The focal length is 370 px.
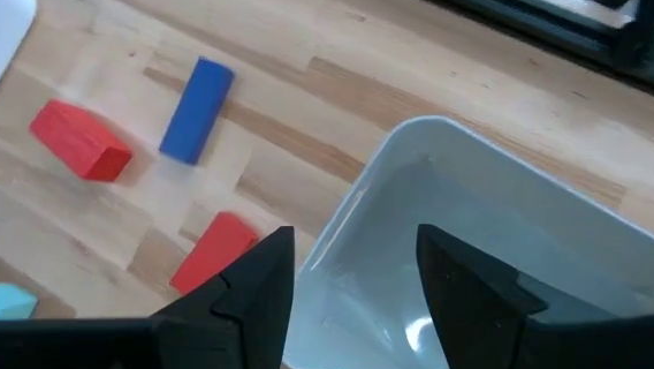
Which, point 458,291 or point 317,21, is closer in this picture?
point 458,291

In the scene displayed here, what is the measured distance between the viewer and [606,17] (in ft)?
0.822

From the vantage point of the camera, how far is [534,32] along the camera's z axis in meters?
0.240

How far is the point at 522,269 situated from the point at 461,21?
0.573 feet

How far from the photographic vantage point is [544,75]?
252mm

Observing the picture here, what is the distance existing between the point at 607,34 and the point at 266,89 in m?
0.228

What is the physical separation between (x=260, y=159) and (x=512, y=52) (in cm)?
19.2

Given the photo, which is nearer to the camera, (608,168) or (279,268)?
(279,268)

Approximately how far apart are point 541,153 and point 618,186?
51mm

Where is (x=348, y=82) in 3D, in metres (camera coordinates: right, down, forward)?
(0.015, -0.074, 0.269)

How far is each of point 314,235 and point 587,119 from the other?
0.199m

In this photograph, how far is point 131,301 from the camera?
0.274 metres

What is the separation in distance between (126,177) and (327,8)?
0.199 metres

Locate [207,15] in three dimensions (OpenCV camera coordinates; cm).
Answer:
(-9.3, -13.2, 28.7)

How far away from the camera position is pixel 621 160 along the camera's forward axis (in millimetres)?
241

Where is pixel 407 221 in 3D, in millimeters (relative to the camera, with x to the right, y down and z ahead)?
(54, 25, 253)

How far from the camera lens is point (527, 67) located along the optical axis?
253mm

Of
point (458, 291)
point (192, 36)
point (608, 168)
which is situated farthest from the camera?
point (192, 36)

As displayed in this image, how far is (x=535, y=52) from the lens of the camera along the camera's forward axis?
25.4cm

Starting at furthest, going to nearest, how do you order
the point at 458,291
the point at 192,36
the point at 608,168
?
the point at 192,36 > the point at 608,168 > the point at 458,291

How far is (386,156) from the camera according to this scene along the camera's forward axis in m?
0.196

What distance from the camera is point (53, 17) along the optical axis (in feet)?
0.999
